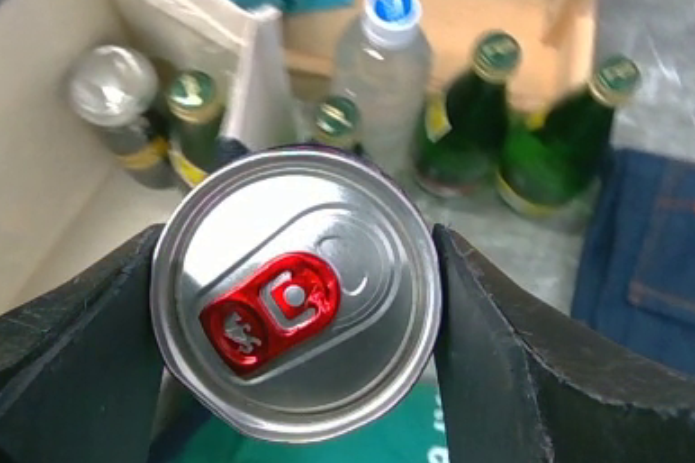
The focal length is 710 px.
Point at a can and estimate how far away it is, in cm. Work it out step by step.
Position in the image: (297, 299)
Edge pixels: (296, 146), (296, 442)
Size in the image = 442 - 146 = 296 px
Real size: about 5.3 cm
Depth = focal length * real size / size in the image = 710 * 5.3 / 296 = 12.7 cm
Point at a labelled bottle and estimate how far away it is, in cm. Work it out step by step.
Position in the image: (380, 74)
Edge pixels: (336, 66), (425, 86)
Size in the image = sqrt((425 - 336)^2 + (86 - 66)^2) = 91 px
Real size: about 5.8 cm
Depth = focal length * real size / size in the image = 710 * 5.8 / 91 = 45.3 cm
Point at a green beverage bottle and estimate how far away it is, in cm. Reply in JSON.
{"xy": [193, 92], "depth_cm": 39.9}
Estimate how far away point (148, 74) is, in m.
0.450
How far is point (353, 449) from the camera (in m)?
0.454
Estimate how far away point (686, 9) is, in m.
0.651
